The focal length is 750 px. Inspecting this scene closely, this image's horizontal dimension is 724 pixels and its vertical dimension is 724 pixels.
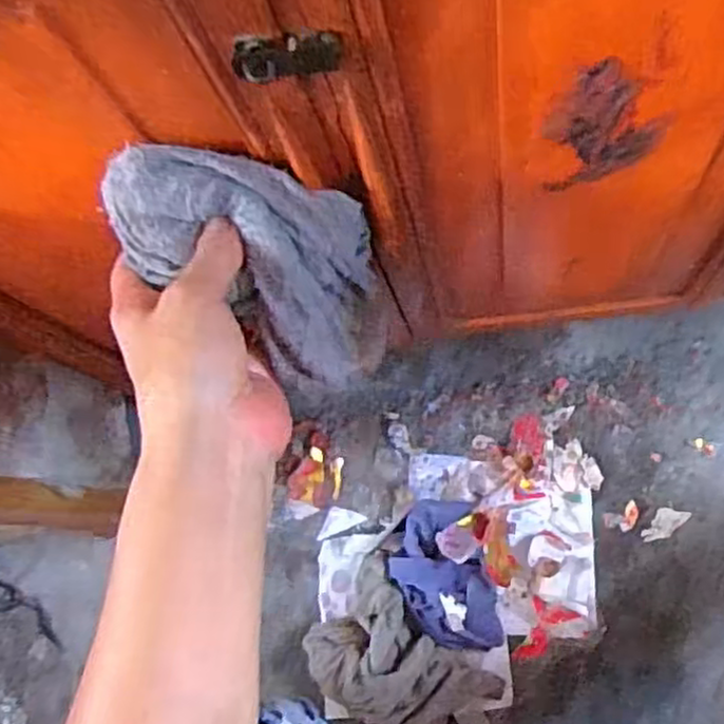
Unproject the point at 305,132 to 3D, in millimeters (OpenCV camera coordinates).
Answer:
(-20, -102, 392)

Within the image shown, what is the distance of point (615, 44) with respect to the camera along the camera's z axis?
13.49 inches

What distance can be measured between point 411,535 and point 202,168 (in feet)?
1.648

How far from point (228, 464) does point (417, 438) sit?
53.4cm

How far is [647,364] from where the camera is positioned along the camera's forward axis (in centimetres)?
84.1

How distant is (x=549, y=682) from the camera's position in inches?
30.40

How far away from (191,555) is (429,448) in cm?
54.3

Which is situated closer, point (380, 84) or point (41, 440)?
point (380, 84)

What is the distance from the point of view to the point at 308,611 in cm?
85.3

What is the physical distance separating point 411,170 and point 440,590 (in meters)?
0.497

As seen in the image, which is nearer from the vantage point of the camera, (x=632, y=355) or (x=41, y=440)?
(x=41, y=440)

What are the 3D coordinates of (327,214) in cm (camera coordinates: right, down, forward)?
(-1.2, -7.1, 41.7)

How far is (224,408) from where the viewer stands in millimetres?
358

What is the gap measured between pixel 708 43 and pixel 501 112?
0.328ft

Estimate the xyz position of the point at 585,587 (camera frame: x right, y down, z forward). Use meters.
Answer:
(0.252, 0.255, 0.791)

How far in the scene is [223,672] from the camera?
34.6cm

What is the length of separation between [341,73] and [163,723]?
28.8 centimetres

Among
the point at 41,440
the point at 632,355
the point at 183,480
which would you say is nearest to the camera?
the point at 183,480

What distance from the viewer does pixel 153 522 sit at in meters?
0.349

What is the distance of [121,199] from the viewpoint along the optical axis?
0.405m

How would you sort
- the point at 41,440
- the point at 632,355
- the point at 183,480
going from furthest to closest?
the point at 632,355, the point at 41,440, the point at 183,480

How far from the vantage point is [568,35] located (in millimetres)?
338

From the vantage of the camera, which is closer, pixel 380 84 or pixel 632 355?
pixel 380 84
